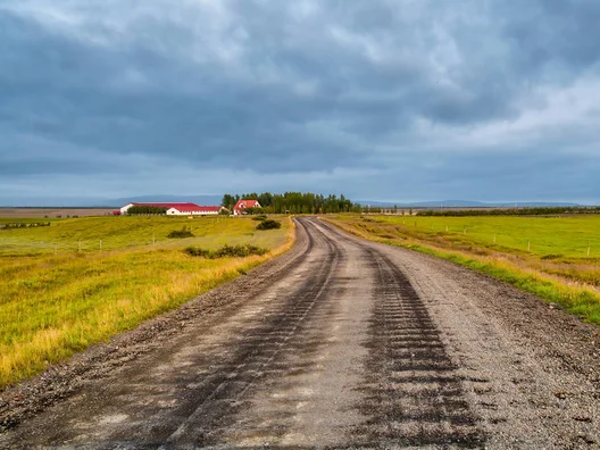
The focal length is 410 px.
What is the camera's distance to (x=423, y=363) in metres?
6.94

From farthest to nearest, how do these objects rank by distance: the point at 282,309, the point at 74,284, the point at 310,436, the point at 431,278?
the point at 74,284
the point at 431,278
the point at 282,309
the point at 310,436

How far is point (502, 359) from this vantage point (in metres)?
7.12

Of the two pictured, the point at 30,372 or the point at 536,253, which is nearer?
the point at 30,372

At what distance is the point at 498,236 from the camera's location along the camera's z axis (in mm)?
66044

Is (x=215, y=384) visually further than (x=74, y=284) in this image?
No

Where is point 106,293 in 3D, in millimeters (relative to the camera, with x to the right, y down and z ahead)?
(-8007, 2856, 17276)

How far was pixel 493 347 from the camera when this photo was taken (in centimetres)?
787

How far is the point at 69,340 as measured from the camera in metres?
8.88

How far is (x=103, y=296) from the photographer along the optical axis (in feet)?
55.2

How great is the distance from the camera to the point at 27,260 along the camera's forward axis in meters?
34.4

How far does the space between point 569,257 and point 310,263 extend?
96.7ft

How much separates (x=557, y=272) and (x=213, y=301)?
21663 mm

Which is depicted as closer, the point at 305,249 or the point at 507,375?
the point at 507,375

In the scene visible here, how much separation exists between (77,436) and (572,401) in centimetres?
623

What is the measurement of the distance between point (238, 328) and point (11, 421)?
492 centimetres

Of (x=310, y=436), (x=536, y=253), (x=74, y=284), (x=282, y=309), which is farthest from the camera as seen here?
(x=536, y=253)

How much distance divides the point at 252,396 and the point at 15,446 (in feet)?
9.06

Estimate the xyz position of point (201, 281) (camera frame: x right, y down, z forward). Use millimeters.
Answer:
(-4047, 2333, 17141)

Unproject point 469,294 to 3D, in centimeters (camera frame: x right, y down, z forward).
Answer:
(569, 235, 1370)

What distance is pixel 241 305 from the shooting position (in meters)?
12.9

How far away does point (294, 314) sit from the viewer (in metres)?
11.2

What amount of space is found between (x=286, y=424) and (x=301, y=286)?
11195mm
